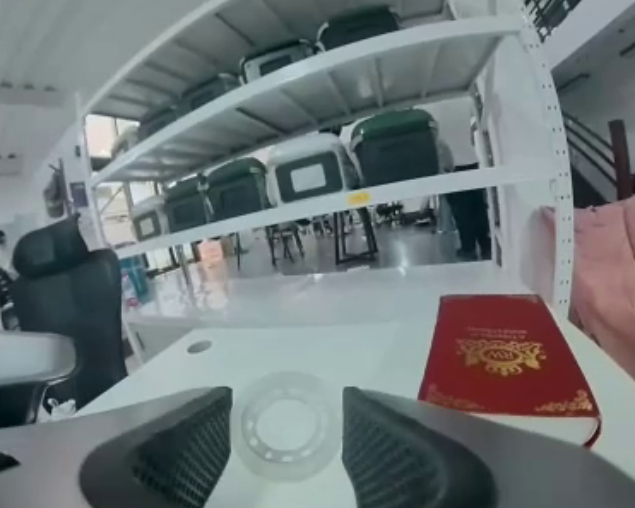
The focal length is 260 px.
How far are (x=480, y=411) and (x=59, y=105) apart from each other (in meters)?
3.79

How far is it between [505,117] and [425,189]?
2.435ft

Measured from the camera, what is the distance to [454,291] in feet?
3.31

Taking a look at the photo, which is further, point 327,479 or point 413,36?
point 413,36

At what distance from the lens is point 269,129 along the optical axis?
1213 mm

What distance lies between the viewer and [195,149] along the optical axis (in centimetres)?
124.8

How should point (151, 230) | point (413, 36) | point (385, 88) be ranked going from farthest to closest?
point (151, 230) > point (385, 88) > point (413, 36)

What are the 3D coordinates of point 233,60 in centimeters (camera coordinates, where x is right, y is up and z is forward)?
(-42.1, 105.0, 116.3)

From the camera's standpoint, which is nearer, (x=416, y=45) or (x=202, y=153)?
(x=416, y=45)

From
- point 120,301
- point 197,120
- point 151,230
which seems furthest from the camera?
point 151,230

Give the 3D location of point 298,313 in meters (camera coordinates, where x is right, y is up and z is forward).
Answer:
(-0.074, -0.245, 1.038)

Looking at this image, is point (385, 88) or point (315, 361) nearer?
point (315, 361)

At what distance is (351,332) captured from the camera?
0.51 m

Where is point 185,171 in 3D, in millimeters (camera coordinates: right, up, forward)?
(-890, 573, 1589)

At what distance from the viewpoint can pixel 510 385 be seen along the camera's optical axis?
0.720ft

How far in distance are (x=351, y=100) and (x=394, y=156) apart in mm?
460

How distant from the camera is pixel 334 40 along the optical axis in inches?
30.30

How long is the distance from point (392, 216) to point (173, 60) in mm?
5917

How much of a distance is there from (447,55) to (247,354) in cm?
111.6

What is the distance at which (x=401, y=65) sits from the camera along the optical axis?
81.1 centimetres

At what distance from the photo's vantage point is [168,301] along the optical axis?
1.41m

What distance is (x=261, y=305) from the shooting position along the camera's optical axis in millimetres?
1196

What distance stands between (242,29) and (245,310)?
131.4 centimetres
